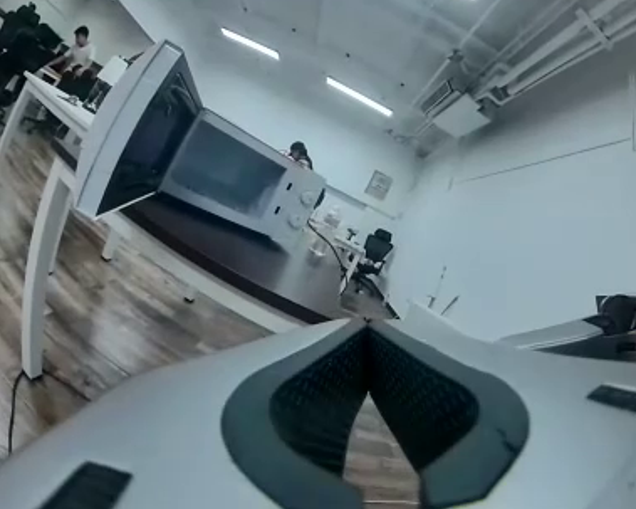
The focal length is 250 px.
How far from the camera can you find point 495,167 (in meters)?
2.246

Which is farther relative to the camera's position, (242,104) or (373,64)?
(242,104)

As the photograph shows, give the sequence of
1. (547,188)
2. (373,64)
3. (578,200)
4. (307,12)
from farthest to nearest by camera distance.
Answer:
1. (373,64)
2. (307,12)
3. (547,188)
4. (578,200)

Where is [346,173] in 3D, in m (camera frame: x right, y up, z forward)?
(0.511, 1.507, 4.591)

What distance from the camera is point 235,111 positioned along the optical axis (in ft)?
14.384

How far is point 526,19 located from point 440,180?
8.398 feet

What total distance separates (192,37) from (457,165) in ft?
17.552

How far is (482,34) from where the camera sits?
5.622ft

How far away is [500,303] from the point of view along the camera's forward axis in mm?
1692

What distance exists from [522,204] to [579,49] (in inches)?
54.54

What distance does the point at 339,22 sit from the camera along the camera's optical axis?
261.0 centimetres

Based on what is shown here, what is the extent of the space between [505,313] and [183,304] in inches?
86.69

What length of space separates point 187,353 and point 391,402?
1.375 metres

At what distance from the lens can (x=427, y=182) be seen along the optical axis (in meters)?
4.052

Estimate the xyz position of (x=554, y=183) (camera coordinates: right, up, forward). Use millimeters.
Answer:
(1851, 465, 1408)

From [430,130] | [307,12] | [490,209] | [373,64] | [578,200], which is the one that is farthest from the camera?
[430,130]

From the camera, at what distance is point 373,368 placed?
0.348 ft

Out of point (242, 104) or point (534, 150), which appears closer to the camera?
point (534, 150)

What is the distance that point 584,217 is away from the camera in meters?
1.100

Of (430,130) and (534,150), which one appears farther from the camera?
(430,130)

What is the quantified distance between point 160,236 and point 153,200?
16.7 cm

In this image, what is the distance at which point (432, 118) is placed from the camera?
9.689 ft

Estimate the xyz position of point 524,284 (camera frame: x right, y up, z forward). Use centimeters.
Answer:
(147.7, -30.3, 151.5)
